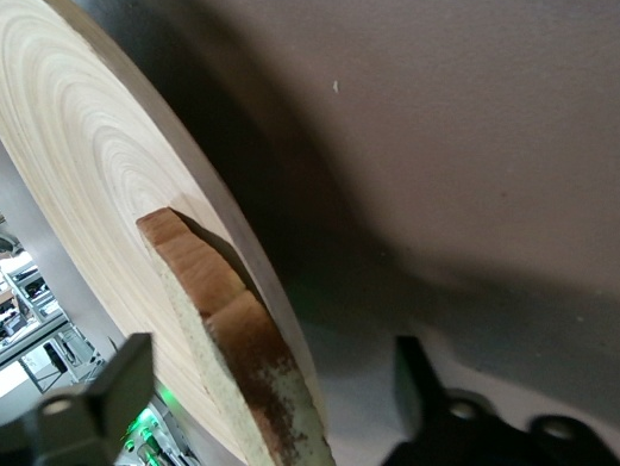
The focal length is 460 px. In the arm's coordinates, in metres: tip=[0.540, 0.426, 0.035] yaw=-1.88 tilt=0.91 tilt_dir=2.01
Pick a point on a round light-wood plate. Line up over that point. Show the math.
Round light-wood plate: pixel (102, 153)
Where the gripper would land: (341, 289)
Gap right in the picture ≈ -0.170 m
Gap up in the picture ≈ -0.007 m, ignoring height (the point only appears above the landing spot because of the viewpoint)
Picture right, in the arm's axes = (cos(yaw), sin(yaw)) = (cos(-1.88), sin(-1.88)) = (-0.304, -0.953)
Picture up, in the arm's axes = (-sin(yaw), cos(yaw)) = (0.953, -0.304)
Move = gap right * picture right + gap up * picture up = -0.170 * (-0.304, -0.953) + (-0.007) * (0.953, -0.304) = (0.045, 0.164) m
Target = tip + move = (0.540, 0.426) + (0.045, 0.164) = (0.585, 0.590) m
Distance to move = sqrt(0.045^2 + 0.164^2) = 0.170 m
Already lined up (within 0.02 m)? 0.170 >= 0.02, so no
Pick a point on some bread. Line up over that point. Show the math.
Bread: pixel (252, 379)
Where the gripper would land: (341, 289)
Gap right in the picture ≈ 0.012 m, ignoring height (the point only appears left of the landing spot because of the viewpoint)
Gap up in the picture ≈ 0.022 m, ignoring height (the point only appears below the landing spot because of the viewpoint)
Picture right, in the arm's axes = (cos(yaw), sin(yaw)) = (cos(-1.88), sin(-1.88)) = (-0.304, -0.953)
Picture up, in the arm's axes = (-sin(yaw), cos(yaw)) = (0.953, -0.304)
Move = gap right * picture right + gap up * picture up = 0.012 * (-0.304, -0.953) + 0.022 * (0.953, -0.304) = (0.017, -0.018) m
Target = tip + move = (0.540, 0.426) + (0.017, -0.018) = (0.557, 0.408) m
Distance to move = sqrt(0.017^2 + (-0.018)^2) = 0.025 m
Already lined up (within 0.02 m)? 0.025 >= 0.02, so no
